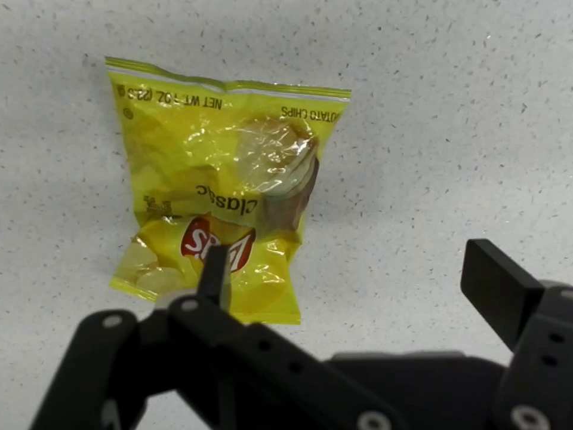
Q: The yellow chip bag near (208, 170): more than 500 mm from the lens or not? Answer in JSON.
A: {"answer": false}
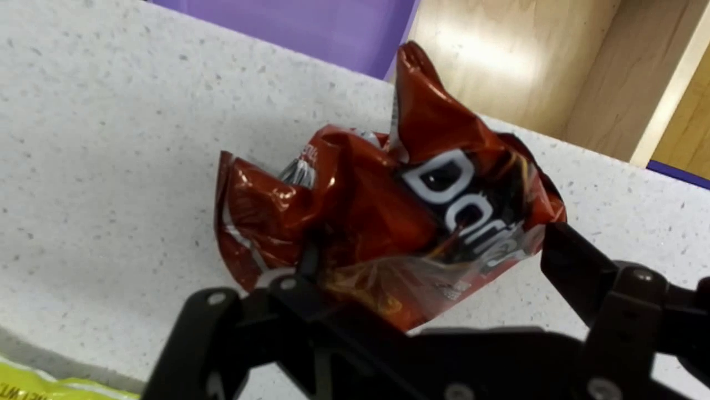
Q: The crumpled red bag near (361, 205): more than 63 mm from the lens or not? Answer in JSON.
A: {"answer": true}
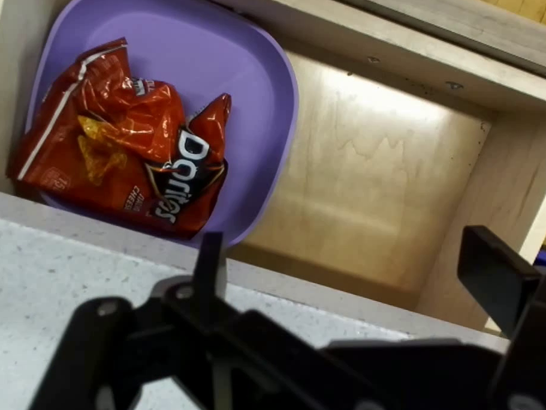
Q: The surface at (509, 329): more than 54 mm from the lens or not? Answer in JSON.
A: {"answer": true}
